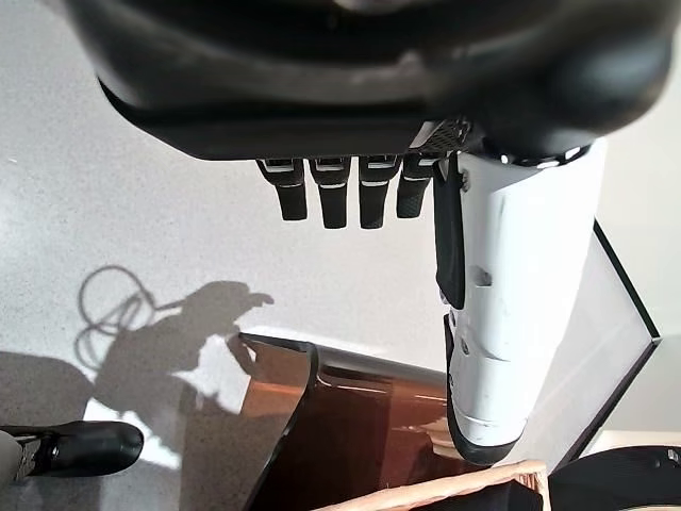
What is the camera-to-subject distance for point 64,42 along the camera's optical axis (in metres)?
0.547

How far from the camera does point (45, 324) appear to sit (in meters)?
0.453

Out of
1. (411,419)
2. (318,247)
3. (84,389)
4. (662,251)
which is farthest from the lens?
(662,251)

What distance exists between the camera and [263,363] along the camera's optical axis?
1.905 feet

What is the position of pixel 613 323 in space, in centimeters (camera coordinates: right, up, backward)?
(93.6, -25.5, -118.3)

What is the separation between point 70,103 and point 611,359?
1.558 metres

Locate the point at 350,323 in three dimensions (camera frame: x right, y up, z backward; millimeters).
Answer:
(4, -149, -694)

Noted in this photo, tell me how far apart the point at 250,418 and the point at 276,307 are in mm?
186

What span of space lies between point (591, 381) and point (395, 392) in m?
1.030

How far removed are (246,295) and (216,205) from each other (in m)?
0.172

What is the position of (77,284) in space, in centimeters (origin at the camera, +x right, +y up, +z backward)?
(-38.8, -4.8, -48.1)

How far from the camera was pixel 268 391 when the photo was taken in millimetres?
572

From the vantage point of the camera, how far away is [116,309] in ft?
1.632

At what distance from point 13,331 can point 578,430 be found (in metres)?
1.237

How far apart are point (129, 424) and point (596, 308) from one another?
1.349 metres

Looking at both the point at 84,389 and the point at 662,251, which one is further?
the point at 662,251

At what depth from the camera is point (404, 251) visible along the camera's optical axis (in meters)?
0.822

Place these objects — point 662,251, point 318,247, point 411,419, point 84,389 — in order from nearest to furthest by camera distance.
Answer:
point 411,419, point 84,389, point 318,247, point 662,251

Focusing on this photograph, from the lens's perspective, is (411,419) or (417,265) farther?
(417,265)

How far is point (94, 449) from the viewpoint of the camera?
420 millimetres

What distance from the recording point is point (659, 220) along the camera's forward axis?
41.33 inches

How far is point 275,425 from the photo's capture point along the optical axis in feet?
1.844

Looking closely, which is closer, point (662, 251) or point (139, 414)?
point (139, 414)
